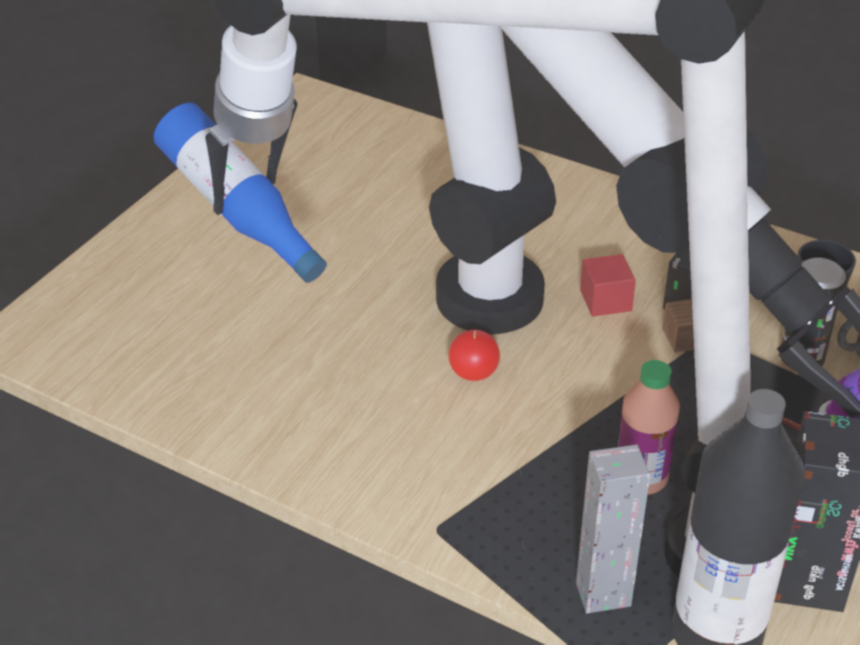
Q1. Give the range difference of the cube at [607, 285] relative to the bottle at [739, 528].
A: 0.48 m B: 0.78 m C: 1.26 m
A1. A

Q2. Tell me how far it is between the box at [824, 516] and the cube at [607, 285].
A: 0.19 m B: 0.30 m C: 0.12 m D: 0.47 m
A2. D

Q3. camera to the box at [824, 516] distance pls
A: 2.62 m B: 1.30 m
A3. B

Q4. Tell me how far into the scene the spot at [795, 384] sits, measured from the camera.
A: 0.86 m B: 1.61 m
A4. B

Q5. In this picture, how far from the camera is the spot at [156, 39]?
A: 5.55 m B: 14.18 m C: 3.47 m D: 8.87 m
A5. C

Q6. please estimate depth for the spot at [164, 132]
A: 1.46 m B: 3.53 m C: 2.27 m D: 5.49 m
A6. A

